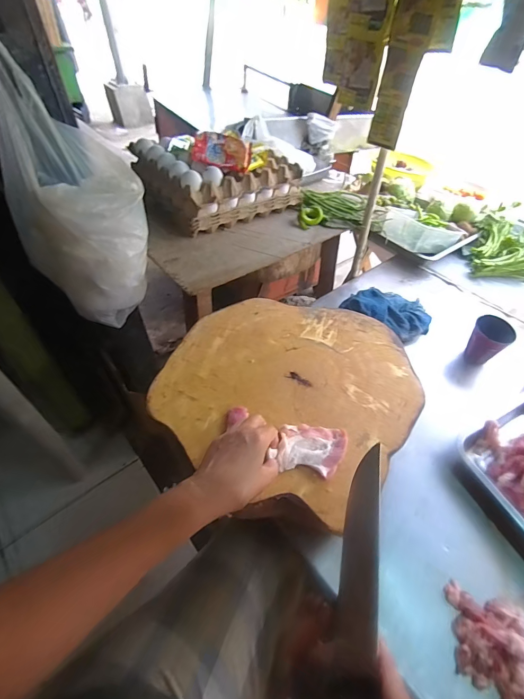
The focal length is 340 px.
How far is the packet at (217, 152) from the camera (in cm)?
73.9
